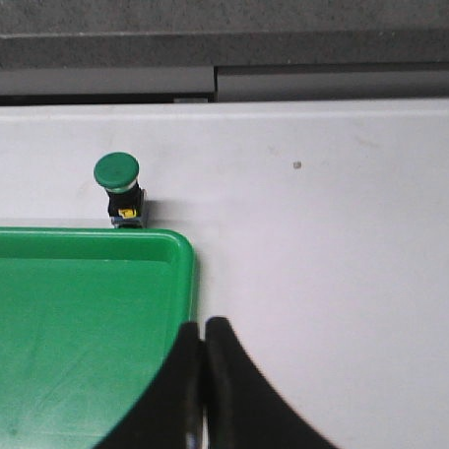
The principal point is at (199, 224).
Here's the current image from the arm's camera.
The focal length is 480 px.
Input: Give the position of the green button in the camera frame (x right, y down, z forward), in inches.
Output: [-2.7, -1.7, 15.8]
